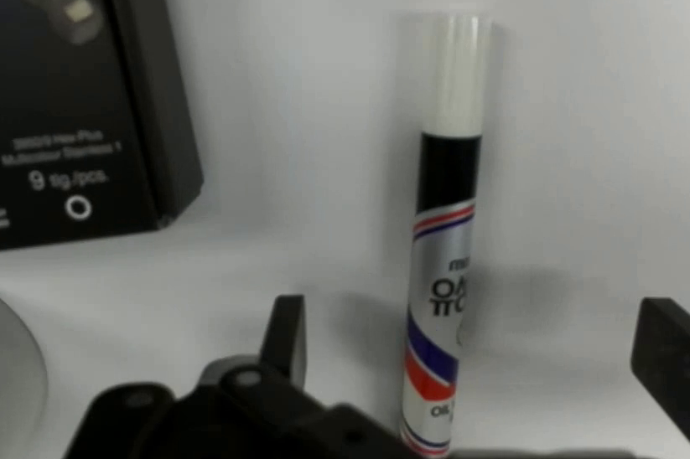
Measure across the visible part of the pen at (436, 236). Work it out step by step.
Real size ≈ 1.5 cm
Opposite edges: (412, 234), (471, 239)
Apparent size = √((471 − 412)² + (239 − 234)²) = 59 px
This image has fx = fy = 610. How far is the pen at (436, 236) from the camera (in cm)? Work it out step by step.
Distance from the camera = focal length × real size / apparent size = 610 × 1.5 / 59 = 15.5 cm
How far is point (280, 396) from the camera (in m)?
0.111
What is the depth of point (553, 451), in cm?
20.0
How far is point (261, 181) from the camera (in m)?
0.164
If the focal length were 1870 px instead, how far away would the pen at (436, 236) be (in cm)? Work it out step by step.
Distance from the camera = focal length × real size / apparent size = 1870 × 1.5 / 59 = 47.5 cm
